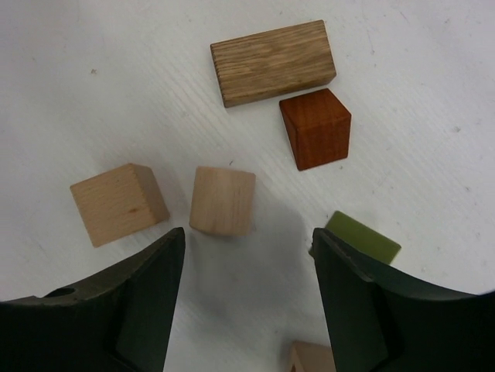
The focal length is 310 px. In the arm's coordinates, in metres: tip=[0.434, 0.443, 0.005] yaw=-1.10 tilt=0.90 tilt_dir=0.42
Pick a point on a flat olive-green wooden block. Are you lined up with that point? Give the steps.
Flat olive-green wooden block: pixel (362, 239)
Where the gripper would land if it went straight down: (250, 227)
Error right in the picture ≈ 0.056 m
Error up in the picture ≈ -0.006 m
Picture right, in the arm's axes = (cos(yaw), sin(yaw)) = (cos(-1.10), sin(-1.10)) = (0.454, -0.891)
Picture up, in the arm's axes = (-sin(yaw), cos(yaw)) = (0.891, 0.454)
Move = error right × picture right + error up × picture up = 0.056 × (0.454, -0.891) + (-0.006) × (0.891, 0.454) = (0.020, -0.053) m
Target = tip + move = (0.434, 0.443) + (0.020, -0.053) = (0.454, 0.390) m
Length of the move = √(0.020² + (-0.053)²) = 0.057 m
Lined up (within 0.02 m)? 0.057 ≥ 0.02, so no
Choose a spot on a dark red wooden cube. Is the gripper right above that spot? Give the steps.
Dark red wooden cube: pixel (315, 128)
Where the gripper would land if it went straight down: (250, 227)
Error right in the picture ≈ 0.031 m
Error up in the picture ≈ 0.048 m
Picture right, in the arm's axes = (cos(yaw), sin(yaw)) = (cos(-1.10), sin(-1.10)) = (0.454, -0.891)
Picture up, in the arm's axes = (-sin(yaw), cos(yaw)) = (0.891, 0.454)
Move = error right × picture right + error up × picture up = 0.031 × (0.454, -0.891) + 0.048 × (0.891, 0.454) = (0.057, -0.006) m
Target = tip + move = (0.434, 0.443) + (0.057, -0.006) = (0.491, 0.437) m
Length of the move = √(0.057² + (-0.006)²) = 0.057 m
Lined up (within 0.02 m)? 0.057 ≥ 0.02, so no
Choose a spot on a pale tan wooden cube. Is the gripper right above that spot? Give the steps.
Pale tan wooden cube: pixel (223, 200)
Where the gripper would land if it went straight down: (250, 227)
Error right in the picture ≈ -0.013 m
Error up in the picture ≈ 0.014 m
Picture right, in the arm's axes = (cos(yaw), sin(yaw)) = (cos(-1.10), sin(-1.10)) = (0.454, -0.891)
Picture up, in the arm's axes = (-sin(yaw), cos(yaw)) = (0.891, 0.454)
Move = error right × picture right + error up × picture up = -0.013 × (0.454, -0.891) + 0.014 × (0.891, 0.454) = (0.007, 0.018) m
Target = tip + move = (0.434, 0.443) + (0.007, 0.018) = (0.441, 0.461) m
Length of the move = √(0.007² + 0.018²) = 0.019 m
Lined up (within 0.02 m)? 0.019 < 0.02, so yes
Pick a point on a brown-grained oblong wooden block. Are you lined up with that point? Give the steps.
Brown-grained oblong wooden block: pixel (274, 62)
Where the gripper would land if it went straight down: (250, 227)
Error right in the picture ≈ 0.010 m
Error up in the picture ≈ 0.077 m
Picture right, in the arm's axes = (cos(yaw), sin(yaw)) = (cos(-1.10), sin(-1.10)) = (0.454, -0.891)
Picture up, in the arm's axes = (-sin(yaw), cos(yaw)) = (0.891, 0.454)
Move = error right × picture right + error up × picture up = 0.010 × (0.454, -0.891) + 0.077 × (0.891, 0.454) = (0.073, 0.026) m
Target = tip + move = (0.434, 0.443) + (0.073, 0.026) = (0.507, 0.469) m
Length of the move = √(0.073² + 0.026²) = 0.077 m
Lined up (within 0.02 m)? 0.077 ≥ 0.02, so no
